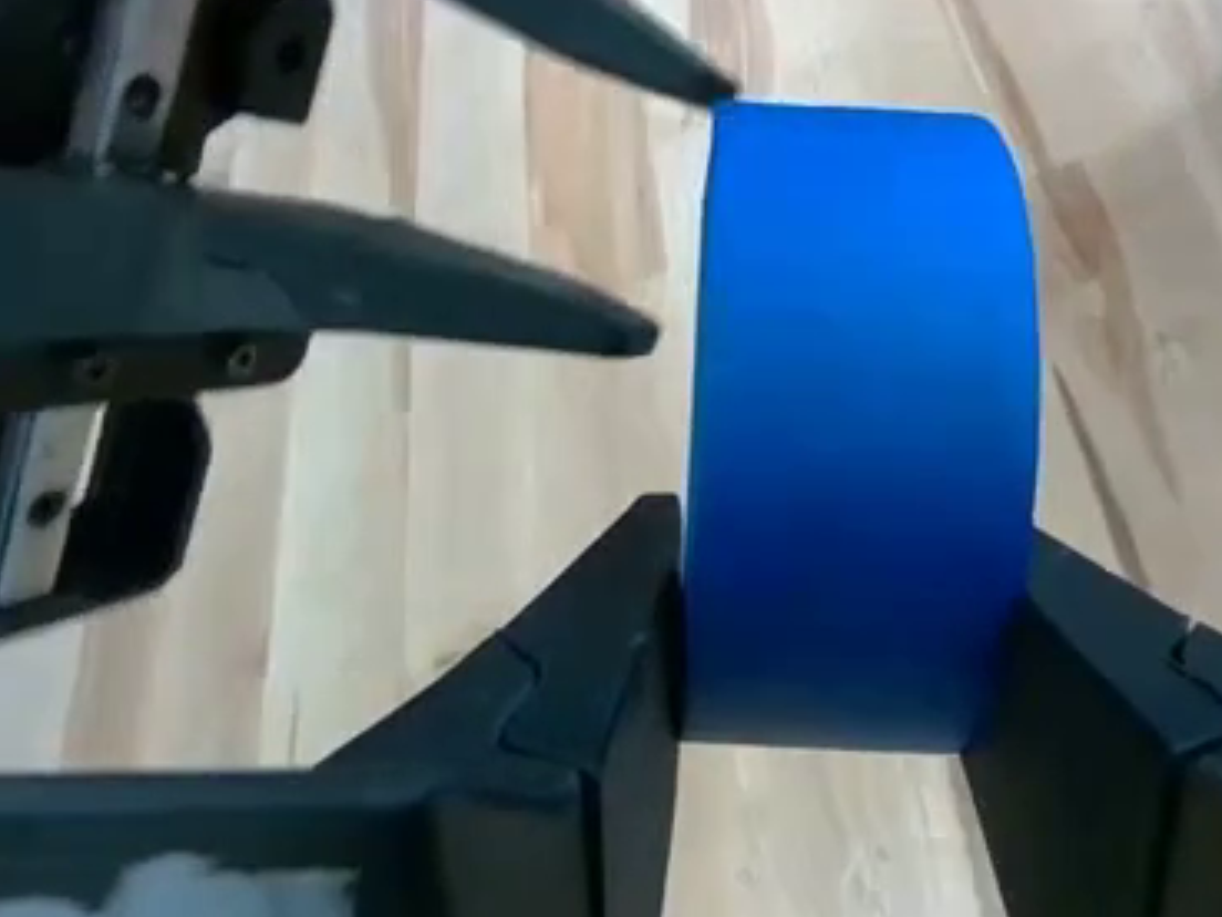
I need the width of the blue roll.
1in
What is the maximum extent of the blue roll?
2in
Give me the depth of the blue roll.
3in
